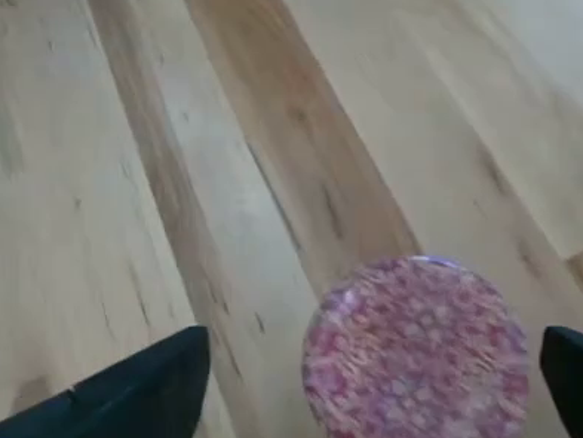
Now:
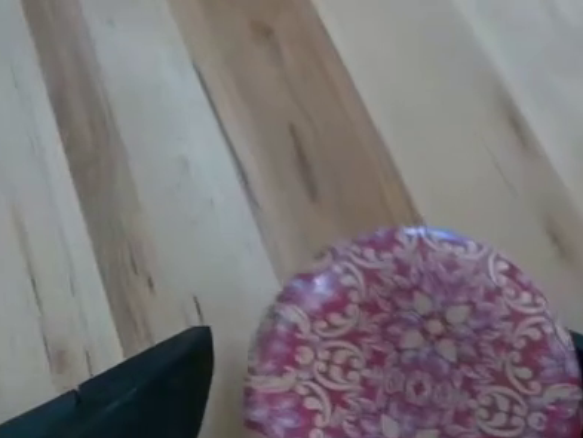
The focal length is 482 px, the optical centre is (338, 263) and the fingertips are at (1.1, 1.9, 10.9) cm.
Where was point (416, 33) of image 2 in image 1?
[413, 108]
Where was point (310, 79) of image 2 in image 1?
[334, 149]
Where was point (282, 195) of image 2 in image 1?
[316, 235]
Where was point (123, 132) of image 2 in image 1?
[200, 198]
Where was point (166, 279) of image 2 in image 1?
[236, 303]
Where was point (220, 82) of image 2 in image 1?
[267, 155]
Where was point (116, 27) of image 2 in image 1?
[190, 119]
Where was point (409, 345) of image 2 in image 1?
[409, 333]
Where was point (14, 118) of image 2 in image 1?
[123, 191]
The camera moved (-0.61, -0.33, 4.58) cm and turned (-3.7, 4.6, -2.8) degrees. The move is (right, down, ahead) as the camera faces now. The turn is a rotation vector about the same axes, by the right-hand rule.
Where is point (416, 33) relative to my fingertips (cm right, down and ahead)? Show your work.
In image 1: (413, 108)
Lens distortion: small
Corrected for the turn = (413, 108) rotated by (3.7, -4.6, 2.8) degrees = (383, 78)
Disparity in y = 78 - 33 = 45 px
Pixels from centre = 78 - 263 = -185 px
Depth = (focal length * move down - pixels from centre * move ahead) / disparity = (482 * (-0.33) - (-185) * 4.58) / 45 = (-159.06 - (-847.3)) / 45 = 688.24 / 45 = 15.3 cm
Right of the camera = (x - centre x) * depth / focal length = (416 - 338) * 15.3 / 482 = 2.5 cm
Down from the camera = (y - centre y) * depth / focal length = (33 - 263) * 15.3 / 482 = -7.3 cm
Offset = (right, down, depth) - fingertips = (2.5, -7.3, 15.3) - (1.1, 1.9, 10.9) = (1.4, -9.2, 4.4) cm
Is that point where the fingertips would close? no
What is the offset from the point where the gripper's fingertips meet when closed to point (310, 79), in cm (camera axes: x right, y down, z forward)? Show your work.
In image 1: (334, 149)
Lens distortion: small
Corrected for the turn = (334, 149) rotated by (3.7, -4.6, 2.8) degrees = (301, 114)
Disparity in y = 114 - 79 = 35 px
Pixels from centre = 114 - 263 = -149 px
Depth = (focal length * move down - pixels from centre * move ahead) / disparity = (482 * (-0.33) - (-149) * 4.58) / 35 = (-159.06 - (-682.42)) / 35 = 523.36 / 35 = 15.0 cm
Right of the camera = (x - centre x) * depth / focal length = (310 - 338) * 15.0 / 482 = -0.9 cm
Down from the camera = (y - centre y) * depth / focal length = (79 - 263) * 15.0 / 482 = -5.7 cm
Offset = (right, down, depth) - fingertips = (-0.9, -5.7, 15.0) - (1.1, 1.9, 10.9) = (-2.0, -7.6, 4.1) cm
Is that point where the fingertips would close? no
